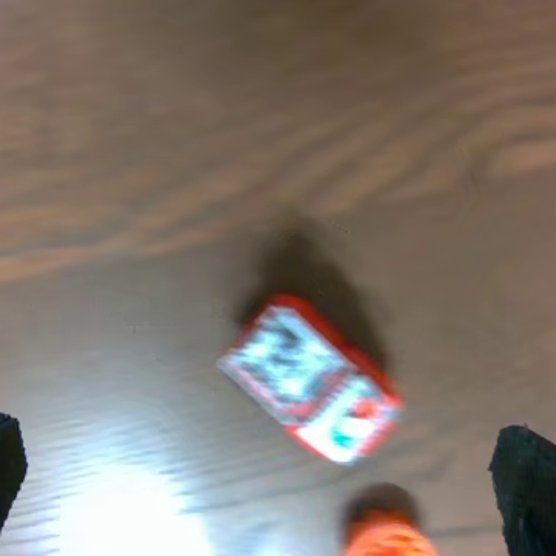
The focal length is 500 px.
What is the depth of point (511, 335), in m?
0.317
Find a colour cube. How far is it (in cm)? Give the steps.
Pixel: (294, 363)
Edges: (278, 420), (349, 345)
Size in the image = sqrt((349 - 278)^2 + (420 - 345)^2) = 103 px
Real size ≈ 5.1 cm
Depth = focal length * real size / size in the image = 500 * 5.1 / 103 = 24.8 cm
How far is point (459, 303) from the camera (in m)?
0.315
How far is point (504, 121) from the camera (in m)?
0.312
